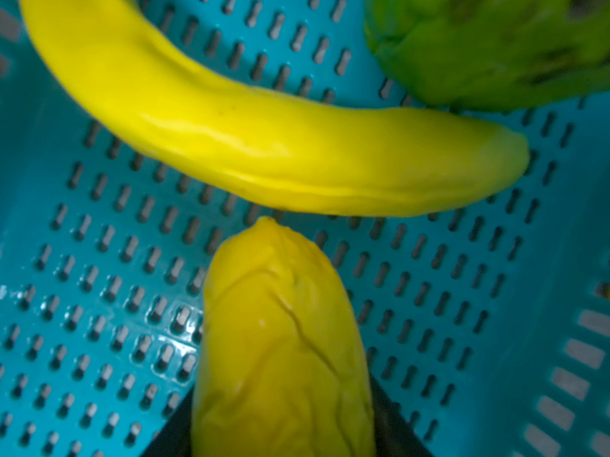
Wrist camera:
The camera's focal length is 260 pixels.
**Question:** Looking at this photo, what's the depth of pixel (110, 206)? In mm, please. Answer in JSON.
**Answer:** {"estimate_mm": 88}

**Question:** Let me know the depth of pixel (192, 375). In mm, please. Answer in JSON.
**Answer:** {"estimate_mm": 96}

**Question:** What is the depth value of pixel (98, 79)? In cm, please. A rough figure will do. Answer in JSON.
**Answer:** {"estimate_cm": 6}

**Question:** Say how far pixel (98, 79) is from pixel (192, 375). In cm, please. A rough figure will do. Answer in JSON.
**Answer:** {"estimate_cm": 10}

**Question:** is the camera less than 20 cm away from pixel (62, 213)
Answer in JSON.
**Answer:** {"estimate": true}

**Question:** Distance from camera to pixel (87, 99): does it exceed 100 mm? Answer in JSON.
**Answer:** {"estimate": false}

